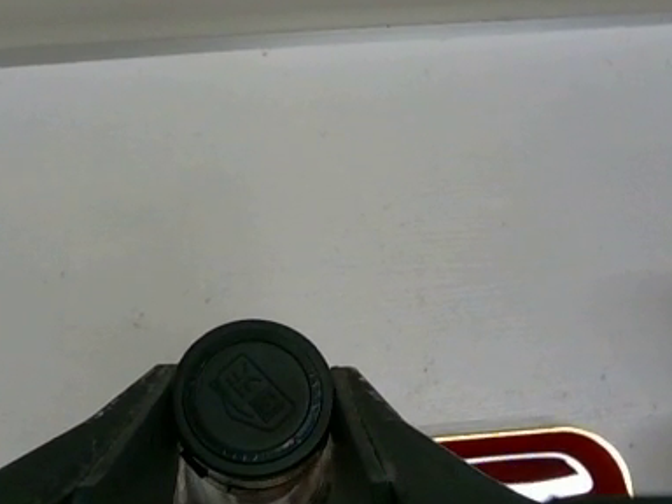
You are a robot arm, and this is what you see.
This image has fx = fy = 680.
**Quick one: depth of point (324,326), in cm? Just the number.**
40.4

**Tell me how far into the scene point (154,434) sits, measured from the camera. I need it in cm. Just the number.**
11.2

**What is the depth value of point (665,158), in cm? Just the number.**
48.2

**Give me the range from the camera to point (46,249). I need it in cm. Just the number.**
41.4

**What is the distance between point (543,433) and point (48,487), measured point to point, in cm? Just the number.**
33.3

